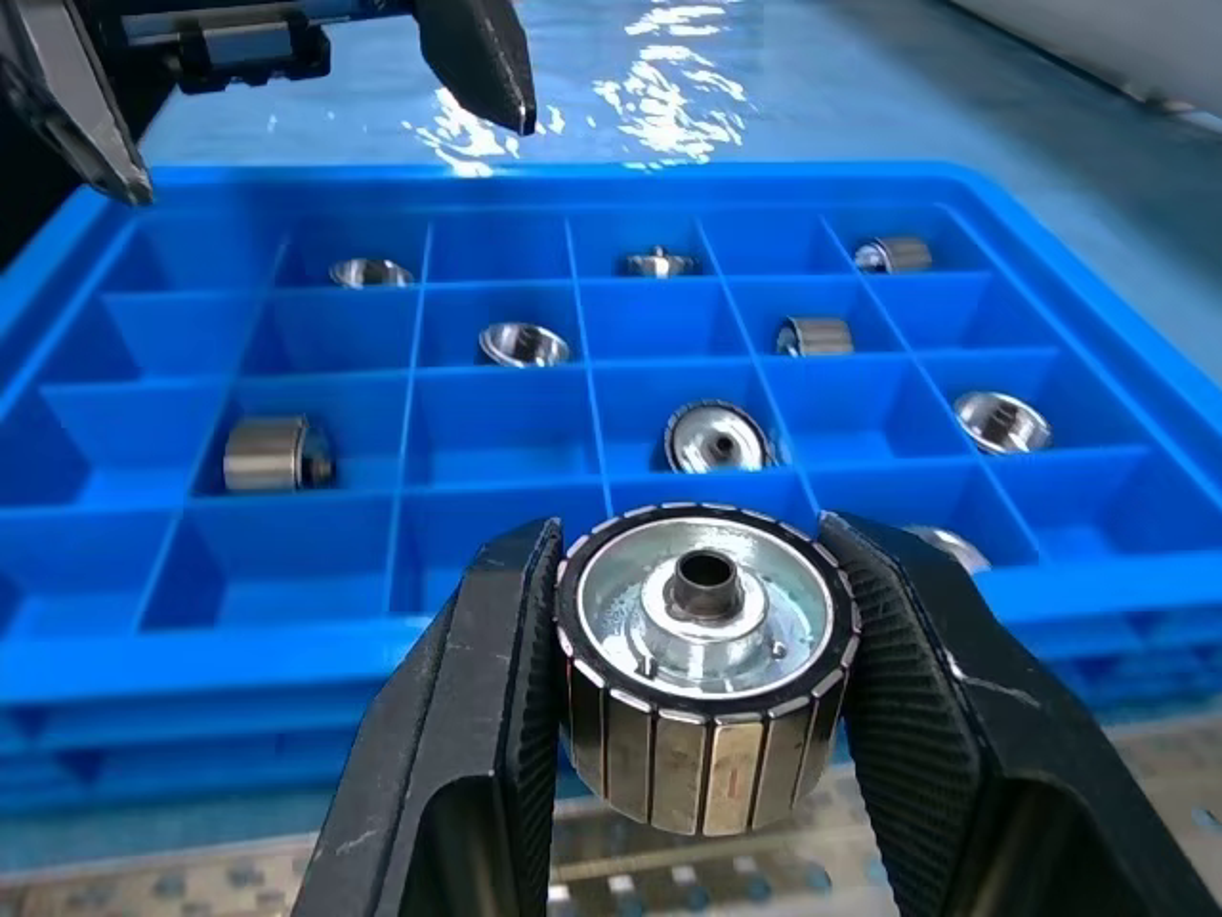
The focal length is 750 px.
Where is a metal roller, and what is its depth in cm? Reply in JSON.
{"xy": [703, 669], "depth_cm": 7.4}
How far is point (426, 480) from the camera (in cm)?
23.7
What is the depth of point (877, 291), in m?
0.286
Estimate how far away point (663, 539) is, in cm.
9.0
